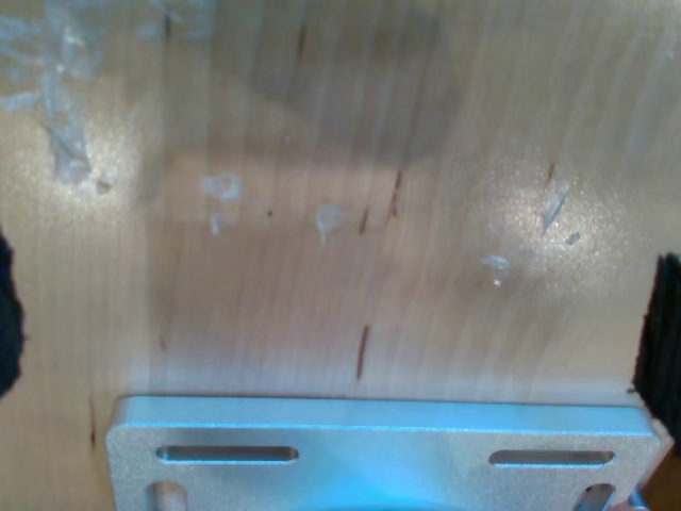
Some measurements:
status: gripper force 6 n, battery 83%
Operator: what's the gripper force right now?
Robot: the gripper force is 6 n.
Operator: Need depth of the silver slotted plate located at column 374, row 452 from the camera.
Robot: about 0.138 metres
Operator: what's the real distance the surface at column 515, row 466 to the silver slotted plate located at column 374, row 452
Robot: about 0.033 metres
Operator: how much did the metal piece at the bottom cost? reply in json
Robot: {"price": null, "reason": "can't tell the price from a photo"}
Operator: Compute the depth of the surface at column 585, row 112 in camera coordinates.
Robot: about 0.098 metres
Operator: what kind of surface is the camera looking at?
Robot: a light wooden surface
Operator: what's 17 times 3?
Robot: it's 51
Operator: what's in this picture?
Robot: a close view of a light wooden surface with bits of clear residue on it, a silver slotted metal plate along the bottom and dark objects at the left and right edges.
